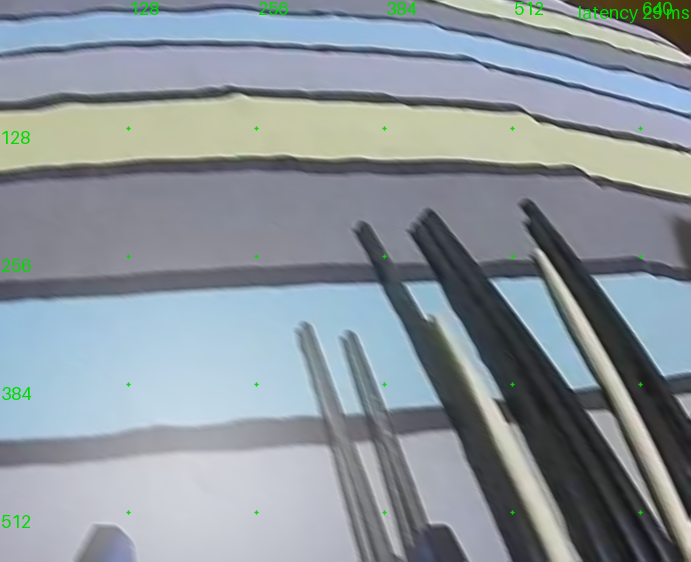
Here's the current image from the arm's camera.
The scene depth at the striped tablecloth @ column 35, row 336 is 14.6 cm.
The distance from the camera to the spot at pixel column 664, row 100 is 39.3 cm.
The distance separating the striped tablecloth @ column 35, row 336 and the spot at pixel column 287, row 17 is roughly 24.3 cm.
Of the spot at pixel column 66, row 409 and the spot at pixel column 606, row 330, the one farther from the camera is the spot at pixel column 606, row 330.
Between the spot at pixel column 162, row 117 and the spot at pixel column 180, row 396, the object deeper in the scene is the spot at pixel column 162, row 117.
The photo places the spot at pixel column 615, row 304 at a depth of 20.7 cm.
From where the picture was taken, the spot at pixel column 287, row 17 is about 32.5 cm away.
